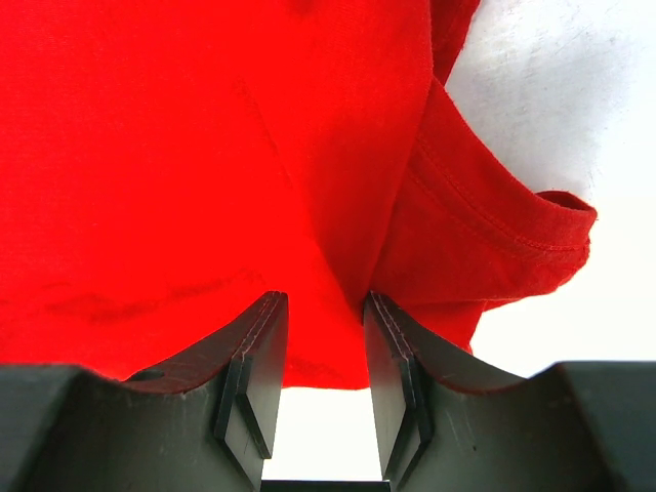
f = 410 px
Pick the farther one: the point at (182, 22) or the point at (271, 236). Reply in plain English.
The point at (271, 236).
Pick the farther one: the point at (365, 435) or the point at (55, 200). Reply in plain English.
The point at (365, 435).
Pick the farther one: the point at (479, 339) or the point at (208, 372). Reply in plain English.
The point at (479, 339).
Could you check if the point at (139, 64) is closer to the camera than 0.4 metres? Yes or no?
Yes.
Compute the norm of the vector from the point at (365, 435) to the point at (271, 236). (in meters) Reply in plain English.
Looks like 0.161 metres.
